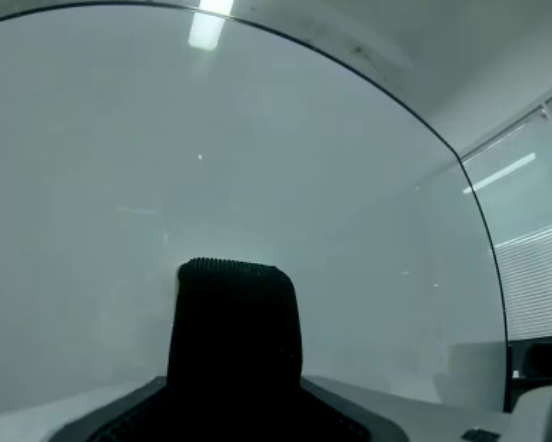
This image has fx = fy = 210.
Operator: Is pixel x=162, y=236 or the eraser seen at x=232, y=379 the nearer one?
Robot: eraser seen at x=232, y=379
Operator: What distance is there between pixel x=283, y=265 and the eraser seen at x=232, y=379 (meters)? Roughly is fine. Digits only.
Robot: 0.07
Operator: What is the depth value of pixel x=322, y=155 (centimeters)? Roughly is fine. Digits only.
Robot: 19
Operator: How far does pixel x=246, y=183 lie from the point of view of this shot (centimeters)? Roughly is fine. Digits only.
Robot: 14
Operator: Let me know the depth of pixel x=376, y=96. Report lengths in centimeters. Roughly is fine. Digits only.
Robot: 38
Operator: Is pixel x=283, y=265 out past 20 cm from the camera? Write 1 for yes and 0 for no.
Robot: 0
